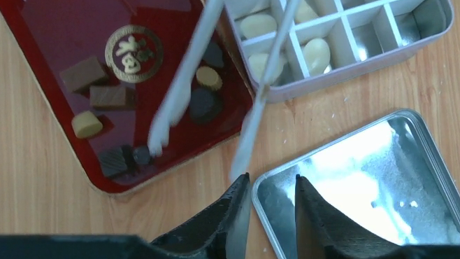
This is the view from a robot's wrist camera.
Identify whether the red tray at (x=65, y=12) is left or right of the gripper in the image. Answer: left
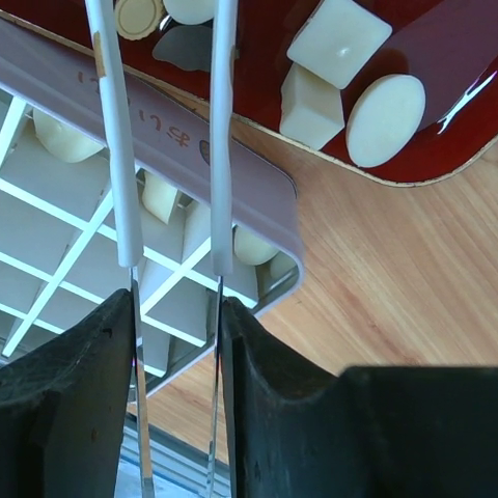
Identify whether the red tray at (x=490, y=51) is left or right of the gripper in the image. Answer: right
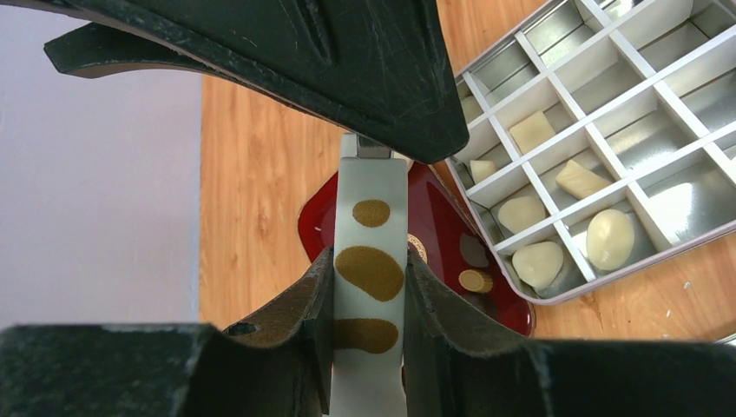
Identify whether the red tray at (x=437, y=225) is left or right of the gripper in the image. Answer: right
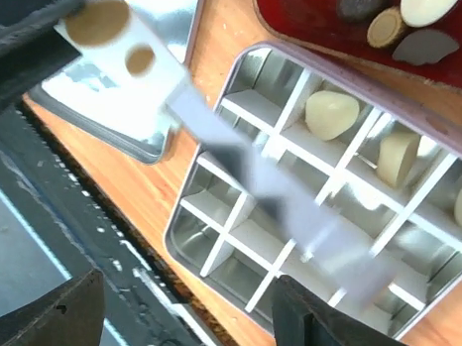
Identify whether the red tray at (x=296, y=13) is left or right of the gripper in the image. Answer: right
